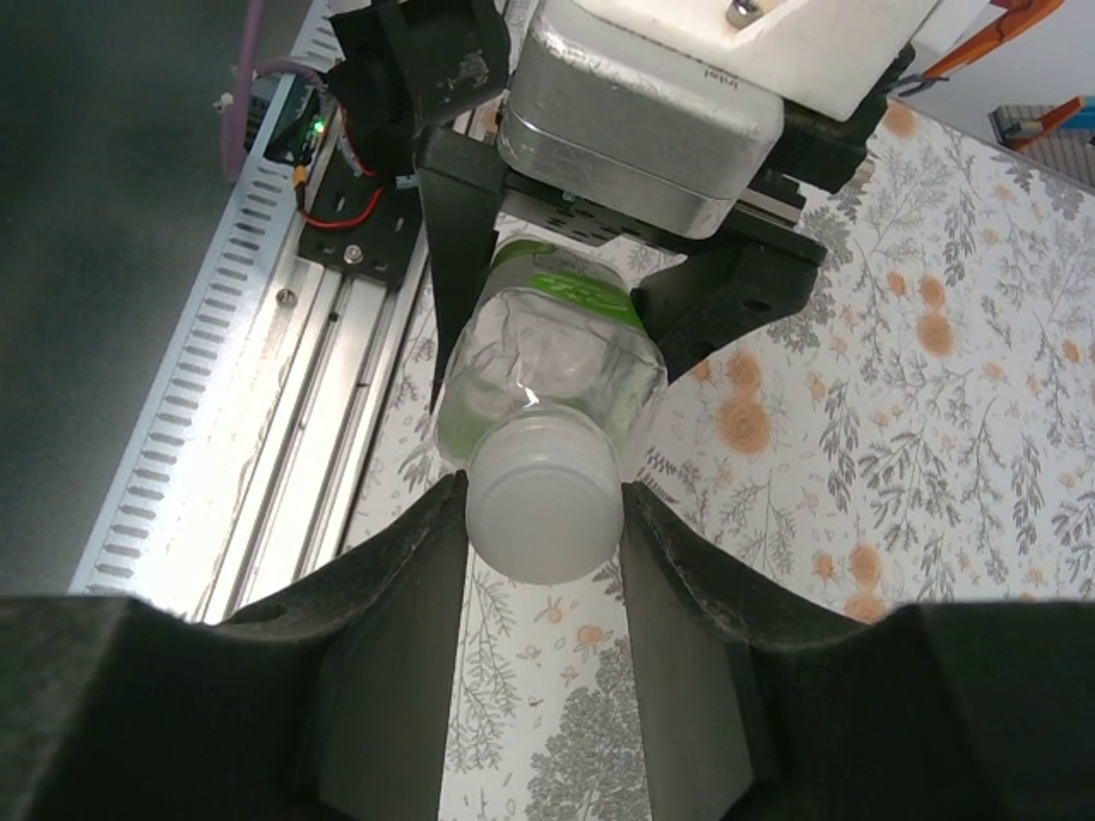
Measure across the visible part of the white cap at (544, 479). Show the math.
Real size ≈ 3.8 cm
Endpoints: (544, 411), (544, 584)
Size in the image = 584 - 411 = 173 px
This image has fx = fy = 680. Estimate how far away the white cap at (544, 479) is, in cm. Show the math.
Distance = focal length * real size / size in the image = 680 * 3.8 / 173 = 14.9 cm
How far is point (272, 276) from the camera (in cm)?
43.1
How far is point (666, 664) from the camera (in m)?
0.087
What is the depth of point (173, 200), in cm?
42.4
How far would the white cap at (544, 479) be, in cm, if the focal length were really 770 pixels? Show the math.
Distance = focal length * real size / size in the image = 770 * 3.8 / 173 = 16.9 cm
